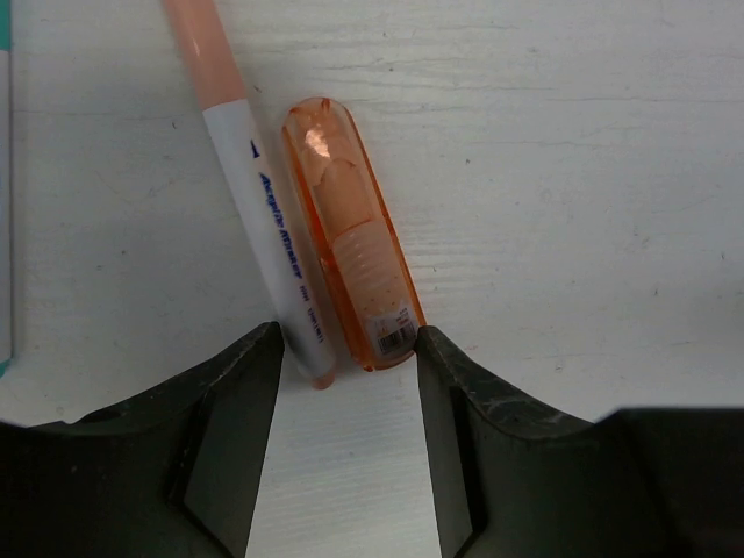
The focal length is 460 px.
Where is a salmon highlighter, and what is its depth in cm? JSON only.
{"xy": [355, 238], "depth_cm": 13.3}
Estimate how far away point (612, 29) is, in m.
0.141
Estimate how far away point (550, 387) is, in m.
0.184
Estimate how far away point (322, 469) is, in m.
0.176
